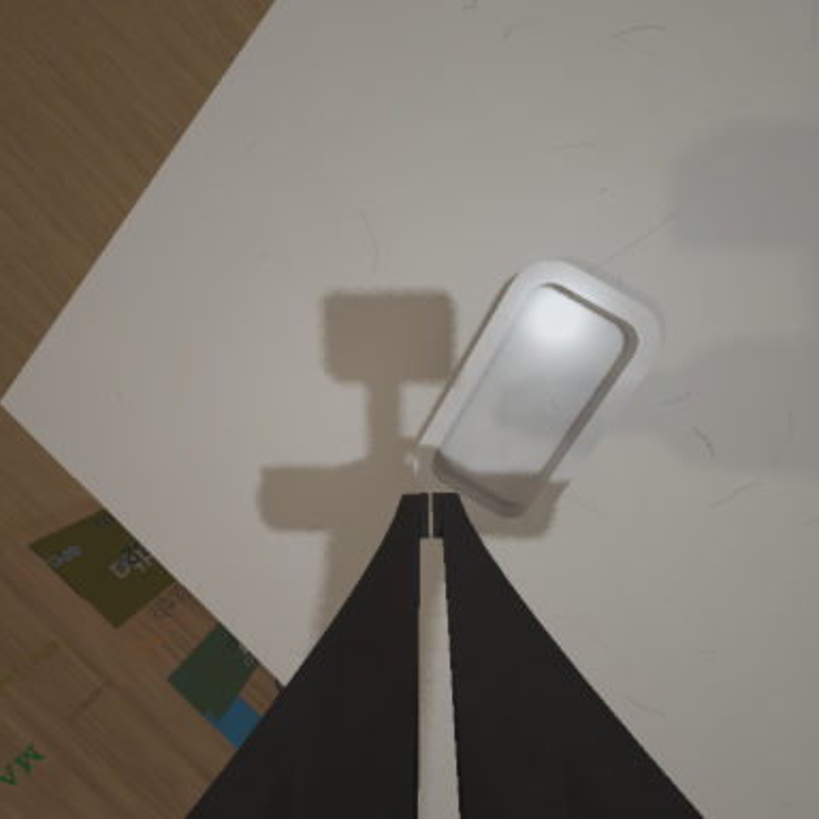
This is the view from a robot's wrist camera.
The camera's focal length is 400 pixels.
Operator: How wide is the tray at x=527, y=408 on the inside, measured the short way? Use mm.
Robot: approx. 49 mm
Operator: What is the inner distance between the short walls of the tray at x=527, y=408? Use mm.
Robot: approx. 98 mm
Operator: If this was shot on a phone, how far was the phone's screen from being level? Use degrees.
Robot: approx. 16°
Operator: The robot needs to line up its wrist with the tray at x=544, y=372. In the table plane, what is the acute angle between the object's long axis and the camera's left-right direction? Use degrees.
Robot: approx. 62°
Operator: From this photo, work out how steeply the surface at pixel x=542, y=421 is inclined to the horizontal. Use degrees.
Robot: approx. 0°
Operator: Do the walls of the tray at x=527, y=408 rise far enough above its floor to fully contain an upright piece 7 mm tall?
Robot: yes
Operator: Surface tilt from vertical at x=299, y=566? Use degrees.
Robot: approx. 90°
